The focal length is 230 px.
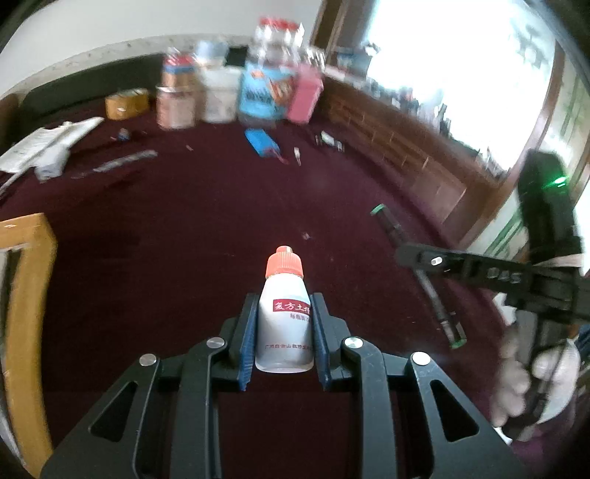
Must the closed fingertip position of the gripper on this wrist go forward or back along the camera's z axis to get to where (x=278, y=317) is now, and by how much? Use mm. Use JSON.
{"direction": "back", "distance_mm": 29}

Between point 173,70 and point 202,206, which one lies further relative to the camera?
point 173,70

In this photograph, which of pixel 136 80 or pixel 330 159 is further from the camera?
pixel 136 80

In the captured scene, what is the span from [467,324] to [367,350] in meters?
0.24

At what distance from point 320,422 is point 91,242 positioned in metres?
0.25

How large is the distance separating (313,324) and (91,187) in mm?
295

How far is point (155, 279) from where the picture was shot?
16.0 cm

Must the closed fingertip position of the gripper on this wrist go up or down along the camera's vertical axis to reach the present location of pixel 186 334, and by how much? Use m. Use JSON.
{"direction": "down", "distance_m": 0.030}

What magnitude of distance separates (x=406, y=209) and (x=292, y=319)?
311 mm

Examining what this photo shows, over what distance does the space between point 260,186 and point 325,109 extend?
3.936ft

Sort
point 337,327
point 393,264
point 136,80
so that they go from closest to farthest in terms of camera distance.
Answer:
point 337,327 < point 393,264 < point 136,80

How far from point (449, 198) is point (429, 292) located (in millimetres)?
732

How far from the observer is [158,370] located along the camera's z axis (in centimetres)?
6.1

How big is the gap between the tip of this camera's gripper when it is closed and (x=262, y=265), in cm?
7.0

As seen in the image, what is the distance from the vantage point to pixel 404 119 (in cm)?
76.4

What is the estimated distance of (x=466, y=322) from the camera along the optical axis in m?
0.20

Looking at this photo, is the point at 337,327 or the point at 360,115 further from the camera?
the point at 360,115

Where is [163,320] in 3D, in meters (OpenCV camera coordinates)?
(-0.087, 0.056, 0.142)

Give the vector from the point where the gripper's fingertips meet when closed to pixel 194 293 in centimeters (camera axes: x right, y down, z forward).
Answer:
(-6.8, 0.4, 3.3)

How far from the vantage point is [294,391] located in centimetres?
13.1

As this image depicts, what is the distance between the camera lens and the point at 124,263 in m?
0.16

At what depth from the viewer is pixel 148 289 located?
6.03 inches

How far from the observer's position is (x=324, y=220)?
25.8 cm

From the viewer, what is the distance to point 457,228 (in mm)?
717

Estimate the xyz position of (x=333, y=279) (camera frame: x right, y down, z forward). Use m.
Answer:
(0.046, 0.034, 0.204)

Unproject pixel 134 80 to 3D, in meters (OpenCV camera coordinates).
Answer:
(-0.499, -0.543, 0.489)

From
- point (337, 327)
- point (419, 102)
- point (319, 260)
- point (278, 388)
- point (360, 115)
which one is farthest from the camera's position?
point (360, 115)
